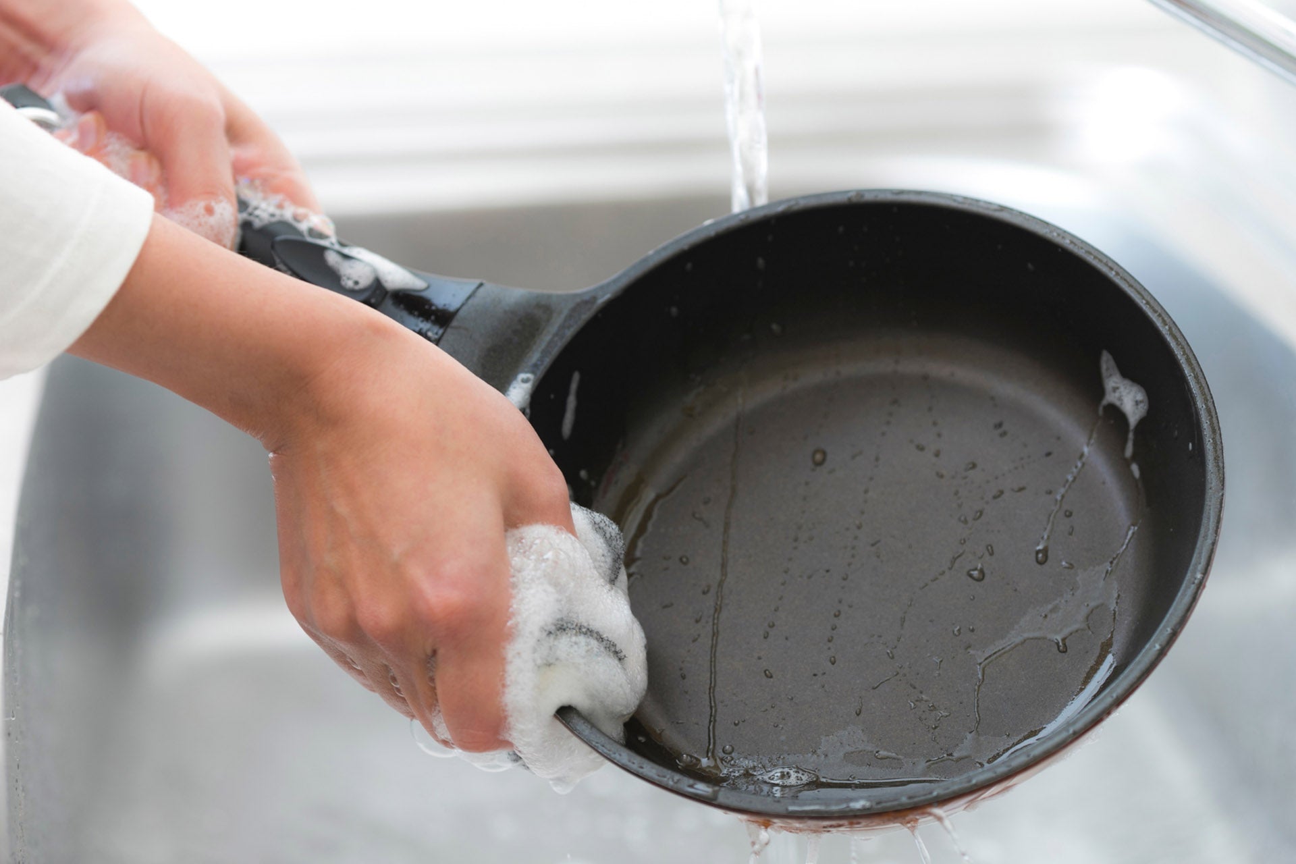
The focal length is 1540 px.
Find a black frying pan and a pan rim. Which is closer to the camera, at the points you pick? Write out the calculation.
Black frying pan: at (856, 487), depth ≈ 51.0 cm
Pan rim: at (1080, 718), depth ≈ 37.7 cm
Depths: 37.7 < 51.0
Closer to the camera: pan rim
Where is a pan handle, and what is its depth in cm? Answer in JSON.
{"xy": [418, 294], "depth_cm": 48.3}
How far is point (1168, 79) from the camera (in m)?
0.644
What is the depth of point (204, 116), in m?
0.525
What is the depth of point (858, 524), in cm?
50.0
